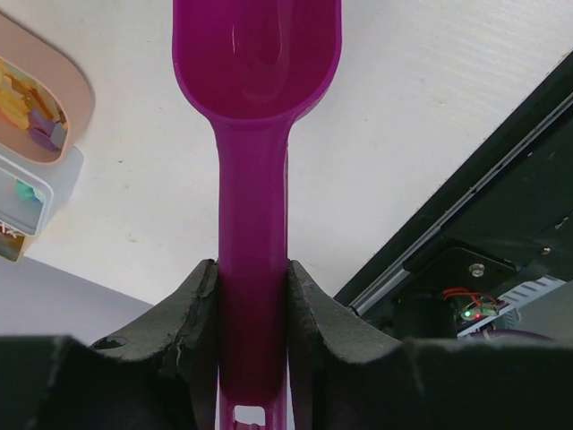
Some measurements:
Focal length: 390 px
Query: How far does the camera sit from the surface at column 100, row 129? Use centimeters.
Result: Around 35.1 cm.
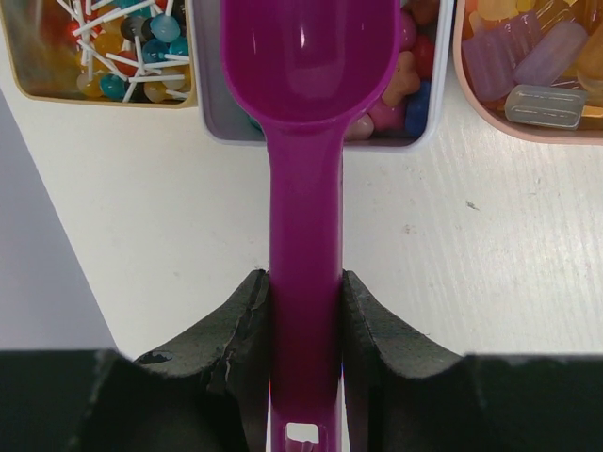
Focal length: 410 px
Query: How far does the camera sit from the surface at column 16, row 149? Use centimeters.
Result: Around 31.3 cm.
